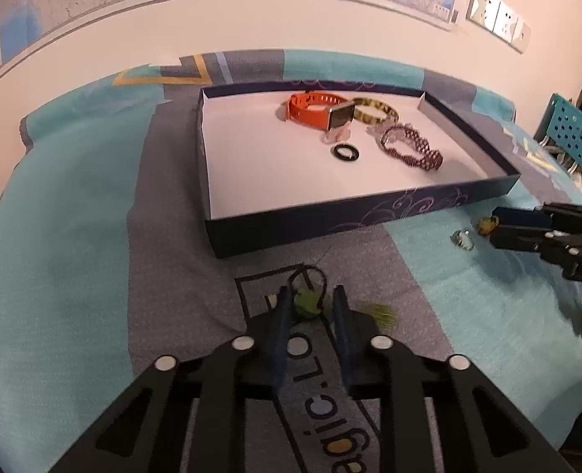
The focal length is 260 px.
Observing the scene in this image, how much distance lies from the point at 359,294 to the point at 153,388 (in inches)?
4.36

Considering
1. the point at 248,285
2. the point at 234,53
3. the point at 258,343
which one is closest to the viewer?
the point at 258,343

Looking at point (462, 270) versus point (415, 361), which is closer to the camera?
point (415, 361)

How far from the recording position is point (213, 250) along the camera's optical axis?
0.14m

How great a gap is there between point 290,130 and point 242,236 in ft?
0.45

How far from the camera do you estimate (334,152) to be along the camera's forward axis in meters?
0.21

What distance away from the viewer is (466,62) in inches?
13.47

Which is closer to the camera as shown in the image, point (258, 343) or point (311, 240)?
point (258, 343)

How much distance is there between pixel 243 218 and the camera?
0.12 metres

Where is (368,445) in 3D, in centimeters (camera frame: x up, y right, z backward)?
(-9.7, 3.3, -8.5)

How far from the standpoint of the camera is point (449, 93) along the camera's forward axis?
0.38 meters

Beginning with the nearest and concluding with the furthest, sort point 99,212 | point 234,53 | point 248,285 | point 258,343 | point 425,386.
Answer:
point 425,386 < point 258,343 < point 248,285 < point 99,212 < point 234,53

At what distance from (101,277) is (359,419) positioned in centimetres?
16.1

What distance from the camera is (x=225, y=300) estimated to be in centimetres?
12.7

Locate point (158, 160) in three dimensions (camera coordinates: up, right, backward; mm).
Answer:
(63, -114, -191)

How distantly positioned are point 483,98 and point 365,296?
1.905ft

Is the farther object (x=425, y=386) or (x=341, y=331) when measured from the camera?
(x=341, y=331)

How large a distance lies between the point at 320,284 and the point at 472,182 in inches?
5.66

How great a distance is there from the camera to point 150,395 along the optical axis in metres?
0.06

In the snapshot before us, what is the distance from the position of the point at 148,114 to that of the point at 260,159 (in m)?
0.17

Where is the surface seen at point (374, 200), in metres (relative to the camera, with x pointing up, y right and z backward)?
(0.021, 0.048, -0.141)

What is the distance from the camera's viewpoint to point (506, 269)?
14.9 centimetres

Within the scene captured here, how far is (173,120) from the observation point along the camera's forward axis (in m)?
0.23
